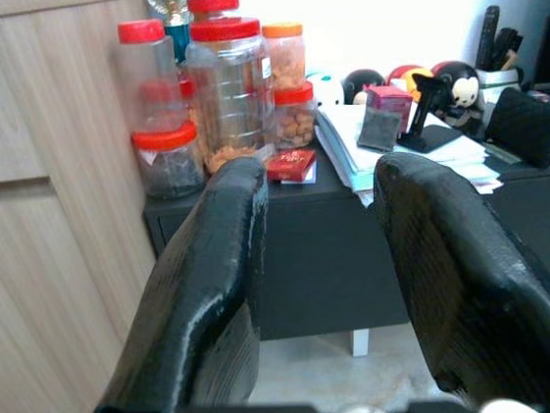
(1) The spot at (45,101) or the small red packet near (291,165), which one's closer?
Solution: the spot at (45,101)
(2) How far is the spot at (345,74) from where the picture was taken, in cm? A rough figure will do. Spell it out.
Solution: ninety-four centimetres
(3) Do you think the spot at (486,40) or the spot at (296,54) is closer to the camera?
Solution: the spot at (296,54)
